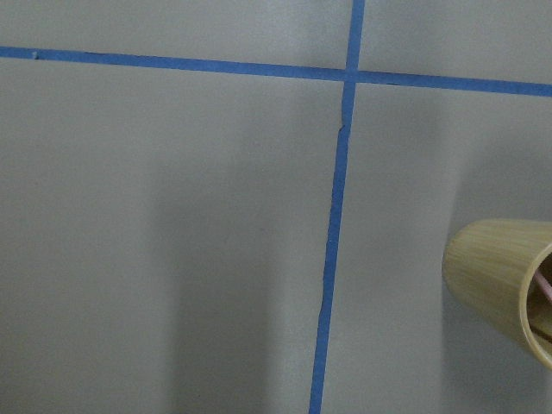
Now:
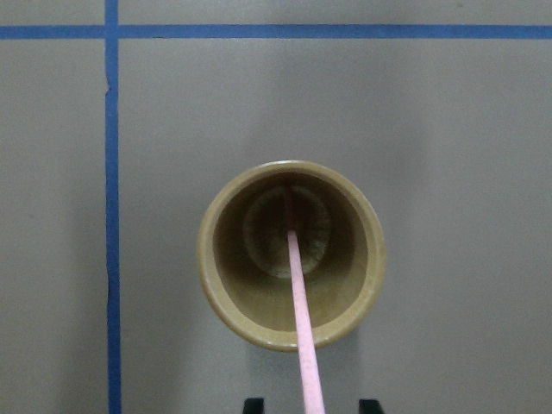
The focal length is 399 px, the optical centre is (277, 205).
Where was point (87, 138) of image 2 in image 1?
[319, 167]
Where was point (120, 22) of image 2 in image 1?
[359, 68]
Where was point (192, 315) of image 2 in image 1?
[396, 332]
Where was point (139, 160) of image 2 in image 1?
[363, 190]
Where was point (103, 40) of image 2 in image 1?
[342, 83]
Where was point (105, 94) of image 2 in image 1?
[339, 130]
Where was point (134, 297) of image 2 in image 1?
[345, 310]
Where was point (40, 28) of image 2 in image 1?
[288, 68]
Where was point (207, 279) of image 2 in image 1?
[519, 317]
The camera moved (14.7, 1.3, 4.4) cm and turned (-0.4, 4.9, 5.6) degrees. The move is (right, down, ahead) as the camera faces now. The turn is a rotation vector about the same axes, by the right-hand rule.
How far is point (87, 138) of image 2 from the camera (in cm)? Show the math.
Same point in image 1: (319, 167)
Lens distortion: small
Without the rotation = (319, 167) rotated by (0.4, -4.9, -5.6) degrees = (281, 162)
Disparity in x = 281 - 87 = 194 px
Pixels from centre = 281 - 277 = 4 px
Depth = (focal length * move right - pixels from centre * move ahead) / disparity = (399 * 14.7 - 4 * 4.4) / 194 = (5865.3 - 17.6) / 194 = 5847.7 / 194 = 30.1 cm
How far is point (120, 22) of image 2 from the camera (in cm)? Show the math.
Same point in image 1: (359, 68)
Lens distortion: small
Without the rotation = (359, 68) rotated by (0.4, -4.9, -5.6) degrees = (311, 61)
Disparity in x = 311 - 120 = 191 px
Pixels from centre = 311 - 277 = 34 px
Depth = (focal length * move right - pixels from centre * move ahead) / disparity = (399 * 14.7 - 34 * 4.4) / 191 = (5865.3 - 149.6) / 191 = 5715.7 / 191 = 29.9 cm
